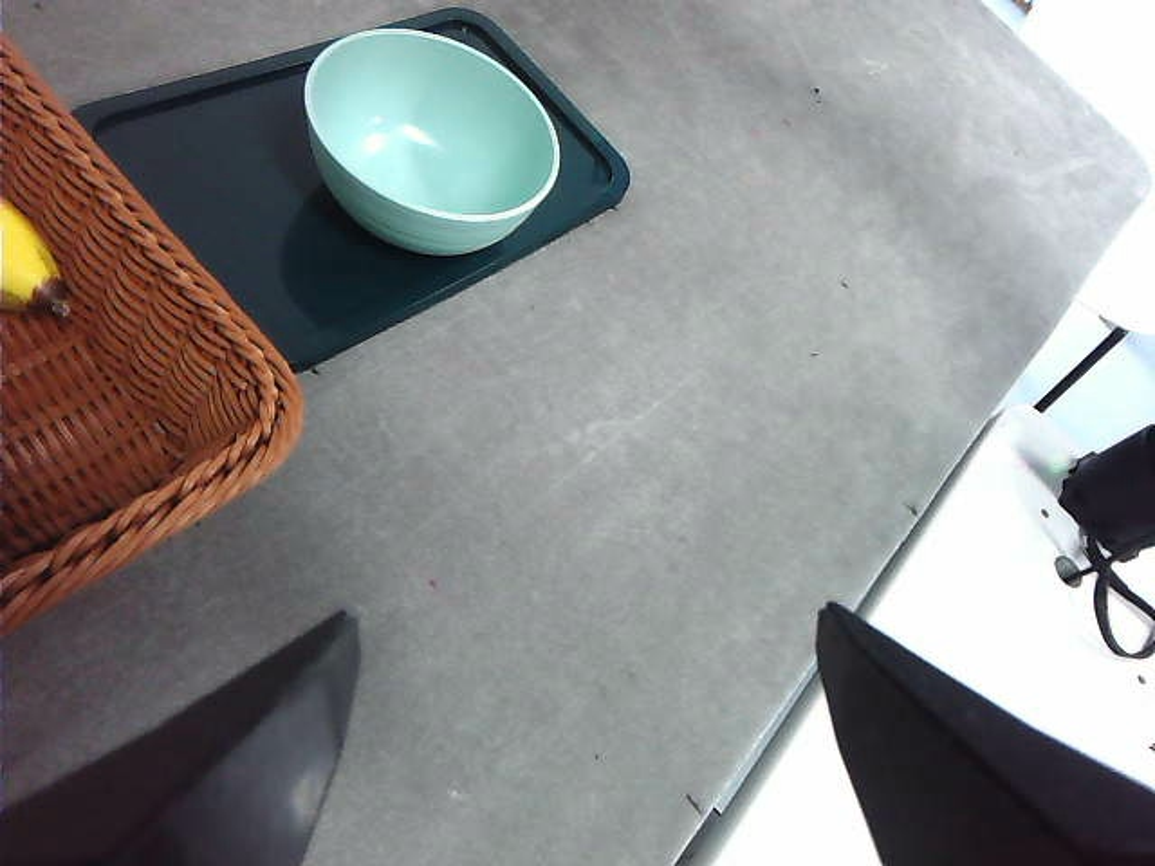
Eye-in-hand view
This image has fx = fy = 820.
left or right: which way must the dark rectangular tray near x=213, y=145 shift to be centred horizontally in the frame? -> Right
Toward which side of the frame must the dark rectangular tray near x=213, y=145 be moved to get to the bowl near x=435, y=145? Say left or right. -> Right
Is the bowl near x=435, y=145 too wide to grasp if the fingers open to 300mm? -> No
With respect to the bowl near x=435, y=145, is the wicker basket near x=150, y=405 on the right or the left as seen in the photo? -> Left
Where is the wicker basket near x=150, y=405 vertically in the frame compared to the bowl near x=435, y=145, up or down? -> Down
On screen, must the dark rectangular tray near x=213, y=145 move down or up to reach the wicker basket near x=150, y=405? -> Down
